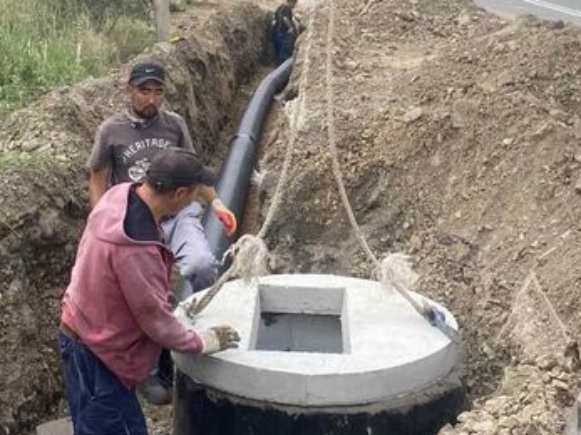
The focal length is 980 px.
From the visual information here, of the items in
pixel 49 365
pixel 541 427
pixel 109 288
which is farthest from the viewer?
pixel 49 365

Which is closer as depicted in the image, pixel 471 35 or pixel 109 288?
pixel 109 288

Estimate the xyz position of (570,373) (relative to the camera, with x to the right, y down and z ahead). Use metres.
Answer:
(1.01, 0.56, 3.54)

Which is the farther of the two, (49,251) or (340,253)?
(340,253)

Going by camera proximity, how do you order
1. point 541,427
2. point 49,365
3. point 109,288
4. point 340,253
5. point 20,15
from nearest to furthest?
point 541,427
point 109,288
point 49,365
point 340,253
point 20,15

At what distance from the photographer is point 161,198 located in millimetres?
3751

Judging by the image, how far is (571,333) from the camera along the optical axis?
13.5 feet

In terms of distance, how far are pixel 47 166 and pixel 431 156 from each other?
255cm

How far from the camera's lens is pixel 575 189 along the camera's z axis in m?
5.30

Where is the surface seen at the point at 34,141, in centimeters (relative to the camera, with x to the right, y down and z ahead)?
(-150, -45, 576)

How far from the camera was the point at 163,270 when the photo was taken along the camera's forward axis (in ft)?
12.5

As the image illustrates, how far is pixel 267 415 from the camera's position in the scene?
3897mm

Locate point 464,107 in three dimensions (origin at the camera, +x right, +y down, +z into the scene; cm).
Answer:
(119, -75, 660)

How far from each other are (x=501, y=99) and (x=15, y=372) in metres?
3.50

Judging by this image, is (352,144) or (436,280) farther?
(352,144)

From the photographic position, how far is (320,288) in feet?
15.8

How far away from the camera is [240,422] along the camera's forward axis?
13.0 ft

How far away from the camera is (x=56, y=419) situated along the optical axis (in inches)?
206

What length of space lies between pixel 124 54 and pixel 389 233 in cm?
392

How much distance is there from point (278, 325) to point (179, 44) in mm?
5015

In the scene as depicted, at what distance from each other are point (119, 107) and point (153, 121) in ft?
5.32

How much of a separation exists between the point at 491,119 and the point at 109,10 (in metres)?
5.53

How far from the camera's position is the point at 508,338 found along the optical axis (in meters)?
4.72
